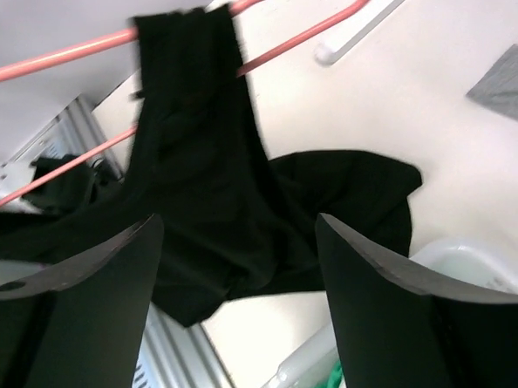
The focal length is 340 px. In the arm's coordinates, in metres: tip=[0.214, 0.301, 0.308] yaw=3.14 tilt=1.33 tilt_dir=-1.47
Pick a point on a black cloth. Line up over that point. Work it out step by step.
Black cloth: at (238, 212)
Spot straight below the gripper: (335, 294)
Offset right in the picture: about -0.042 m
Offset up in the picture: about 0.045 m
Picture right, in the arm's axes = (cos(yaw), sin(yaw)) = (cos(3.14), sin(3.14)) = (-1.000, 0.002)
Picture up, in the arm's axes = (-sin(yaw), cos(yaw)) = (-0.002, -1.000)
Move = offset right * picture right + offset up * picture up = -0.042 * (-1.000, 0.002) + 0.045 * (-0.002, -1.000) = (0.042, -0.045) m
New position = tip + move = (0.214, 0.301) + (0.042, -0.045) = (0.256, 0.256) m
Distance to move = sqrt(0.042^2 + (-0.045)^2) = 0.062 m
Lined up to begin with (within 0.02 m)? 0.062 >= 0.02, so no
